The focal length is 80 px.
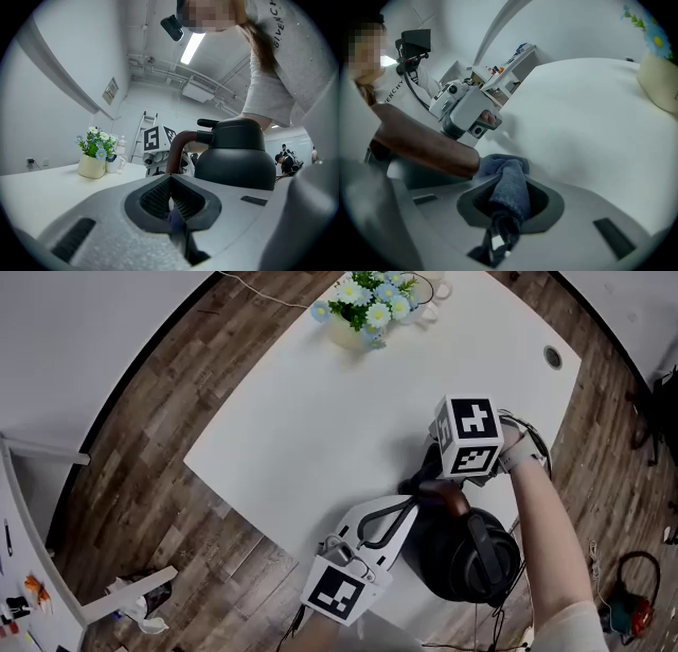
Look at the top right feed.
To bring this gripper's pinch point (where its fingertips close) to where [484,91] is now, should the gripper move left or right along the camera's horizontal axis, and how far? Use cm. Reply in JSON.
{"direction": "left", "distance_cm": 60.8}

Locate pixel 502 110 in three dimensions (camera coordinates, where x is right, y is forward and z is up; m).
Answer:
(-0.033, 0.290, 0.091)

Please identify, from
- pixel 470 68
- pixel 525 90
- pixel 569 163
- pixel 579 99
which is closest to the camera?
pixel 569 163

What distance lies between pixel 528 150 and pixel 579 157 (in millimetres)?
85

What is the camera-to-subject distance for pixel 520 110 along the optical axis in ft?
0.727

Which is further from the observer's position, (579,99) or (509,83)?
(509,83)

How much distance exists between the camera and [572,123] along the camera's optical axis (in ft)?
0.377

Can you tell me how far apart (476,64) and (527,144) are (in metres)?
3.541

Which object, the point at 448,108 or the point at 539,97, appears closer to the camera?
the point at 448,108

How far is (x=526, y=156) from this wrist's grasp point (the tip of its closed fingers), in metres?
0.055

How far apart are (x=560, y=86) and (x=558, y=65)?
13.2 centimetres

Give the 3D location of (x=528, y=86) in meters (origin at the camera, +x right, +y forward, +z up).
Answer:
(0.061, 0.255, 0.170)

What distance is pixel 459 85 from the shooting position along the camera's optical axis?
0.130m

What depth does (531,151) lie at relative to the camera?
145mm

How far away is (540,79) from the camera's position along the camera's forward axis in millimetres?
228

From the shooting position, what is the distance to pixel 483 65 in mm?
2163

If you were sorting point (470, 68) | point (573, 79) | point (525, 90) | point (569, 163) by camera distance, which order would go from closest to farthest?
1. point (569, 163)
2. point (573, 79)
3. point (525, 90)
4. point (470, 68)

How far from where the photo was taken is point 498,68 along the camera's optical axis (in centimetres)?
184.5

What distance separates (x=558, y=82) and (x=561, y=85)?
0.069 ft

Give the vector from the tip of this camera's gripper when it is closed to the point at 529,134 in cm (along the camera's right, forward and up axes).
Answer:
(4.6, 5.7, 5.3)

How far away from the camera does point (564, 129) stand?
0.120m

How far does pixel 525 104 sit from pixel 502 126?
0.094 m

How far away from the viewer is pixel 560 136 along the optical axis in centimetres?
12.1

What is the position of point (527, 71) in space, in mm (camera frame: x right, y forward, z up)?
(382, 1540, 1446)

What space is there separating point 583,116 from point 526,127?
0.116 m

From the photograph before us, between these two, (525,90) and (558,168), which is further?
(525,90)
